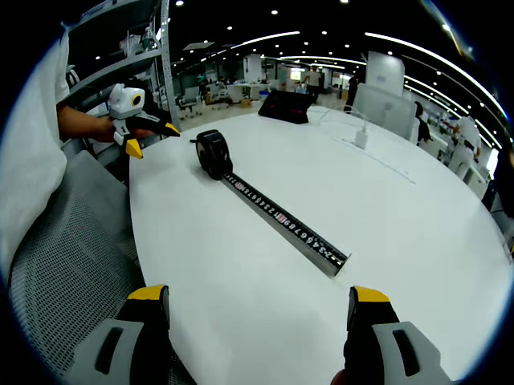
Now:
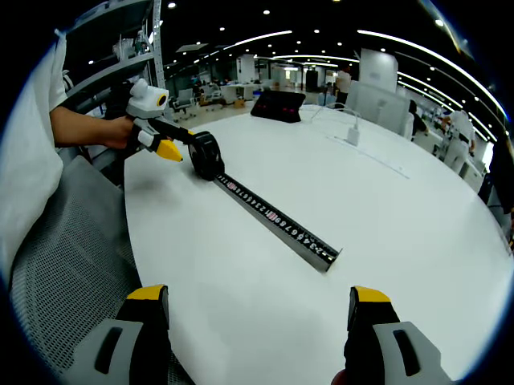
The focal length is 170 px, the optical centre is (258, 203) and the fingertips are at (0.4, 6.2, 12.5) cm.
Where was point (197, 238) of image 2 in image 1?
[204, 238]
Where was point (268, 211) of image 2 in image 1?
[277, 213]
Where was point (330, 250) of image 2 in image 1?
[339, 255]
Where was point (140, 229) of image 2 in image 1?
[144, 227]
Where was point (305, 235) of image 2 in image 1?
[315, 238]
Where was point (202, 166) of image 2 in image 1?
[211, 165]
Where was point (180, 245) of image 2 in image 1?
[186, 244]
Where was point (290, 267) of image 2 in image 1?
[298, 270]
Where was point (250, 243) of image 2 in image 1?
[258, 245]
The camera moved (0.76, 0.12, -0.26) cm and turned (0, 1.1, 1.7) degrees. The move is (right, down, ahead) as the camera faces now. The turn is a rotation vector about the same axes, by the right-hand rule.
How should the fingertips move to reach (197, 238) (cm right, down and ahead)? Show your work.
Same point in image 1: (204, 238)
Lens distortion: small
Corrected for the turn = (204, 238) rotated by (0, -1.1, -1.7) degrees = (201, 240)
Parallax in x = 201 − 197 = 4 px, too small to triangulate
Estimated depth ≈ 21.4 cm
Right of the camera ≈ -8.3 cm
Down from the camera ≈ 4.7 cm
Offset = (right, down, depth) − fingertips = (-8.3, 4.7, 21.4) − (0.4, 6.2, 12.5) = (-8.7, -1.5, 8.9) cm
If I closed now, would that point be between the fingertips? no
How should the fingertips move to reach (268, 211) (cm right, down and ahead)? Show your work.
Same point in image 1: (277, 213)
Lens distortion: small
Corrected for the turn = (277, 213) rotated by (0, -1.1, -1.7) degrees = (274, 212)
Parallax in x = 274 − 268 = 6 px, too small to triangulate
Estimated depth ≈ 23.5 cm
Right of the camera = (x − centre x) × depth / focal length = (268 − 258) × 23.5 / 170 = 1.4 cm
Down from the camera = (y − centre y) × depth / focal length = (211 − 203) × 23.5 / 170 = 1.1 cm
Offset = (right, down, depth) − fingertips = (1.4, 1.1, 23.5) − (0.4, 6.2, 12.5) = (1.0, -5.1, 11.0) cm
If I closed now, would that point be between the fingertips? no
